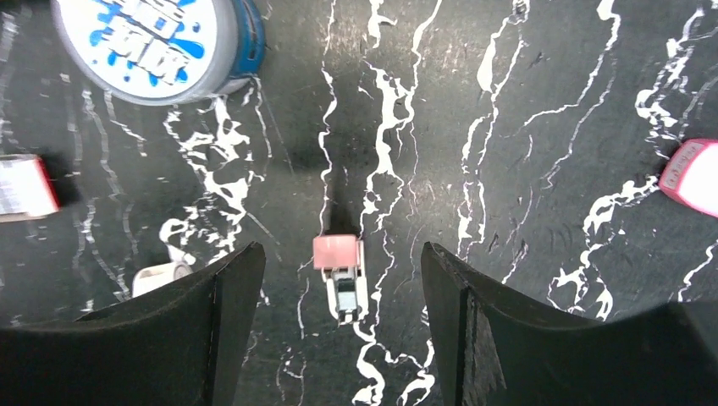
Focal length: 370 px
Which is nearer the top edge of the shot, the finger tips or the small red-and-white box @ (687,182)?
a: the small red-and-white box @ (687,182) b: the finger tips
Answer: a
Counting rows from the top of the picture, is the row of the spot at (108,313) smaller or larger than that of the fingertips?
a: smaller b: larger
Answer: b
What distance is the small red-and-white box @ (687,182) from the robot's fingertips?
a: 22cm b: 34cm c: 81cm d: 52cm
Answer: a
